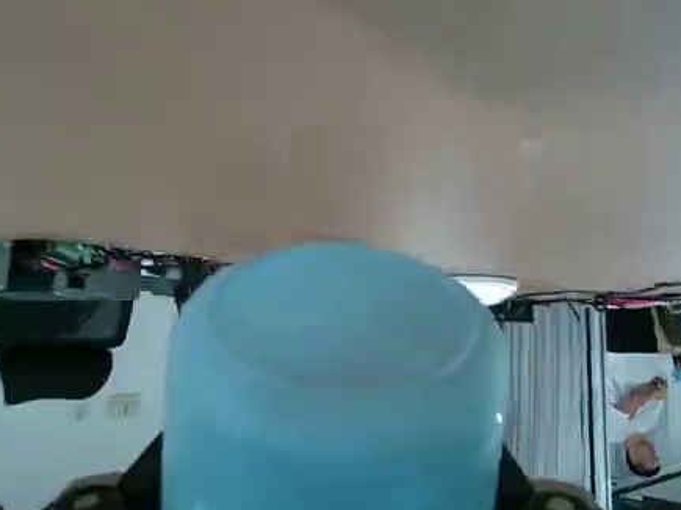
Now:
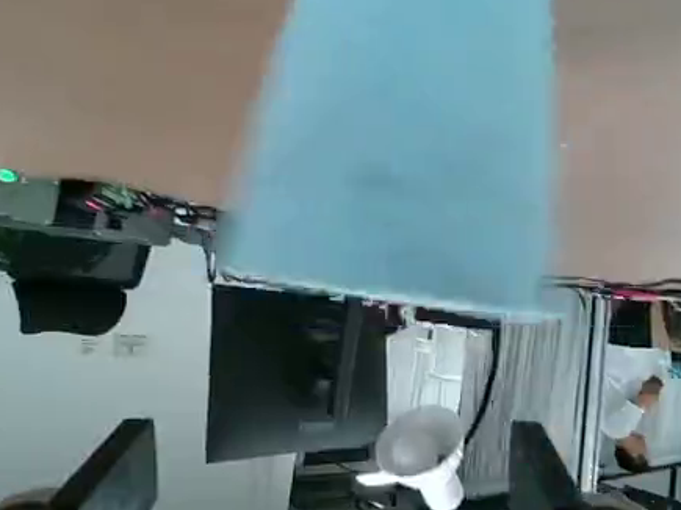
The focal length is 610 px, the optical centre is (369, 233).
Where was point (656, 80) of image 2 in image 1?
[609, 56]
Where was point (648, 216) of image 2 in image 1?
[627, 219]
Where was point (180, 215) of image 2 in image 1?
[147, 266]
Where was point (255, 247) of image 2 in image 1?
moved
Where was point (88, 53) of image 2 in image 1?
out of view
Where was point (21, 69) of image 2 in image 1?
out of view
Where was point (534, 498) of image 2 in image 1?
on the gripper
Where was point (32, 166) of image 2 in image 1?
out of view
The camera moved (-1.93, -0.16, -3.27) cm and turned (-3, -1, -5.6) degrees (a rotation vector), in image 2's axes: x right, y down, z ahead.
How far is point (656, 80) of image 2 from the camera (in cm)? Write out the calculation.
In image 1: (609, 56)
Lens distortion: small
Corrected for the turn = (609, 56) rotated by (3, 1, 5.6) degrees = (643, 45)
Parallax in y = 45 − 80 = -35 px
Pixels from centre = 45 − 233 = -188 px
Depth = (focal length × move down − pixels from centre × move ahead) ÷ parallax = (610 × (-0.16) − (-188) × (-3.27)) ÷ (-35) = (-97.6 − 614.76) ÷ (-35) = -712.36 ÷ (-35) = 20.4 cm
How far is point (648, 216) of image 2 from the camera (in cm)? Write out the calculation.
In image 1: (627, 219)
Lens distortion: small
Corrected for the turn = (627, 219) rotated by (3, 1, 5.6) degrees = (642, 213)
Parallax in x = 642 − 648 = -6 px, too small to triangulate
Depth ≈ 43.4 cm
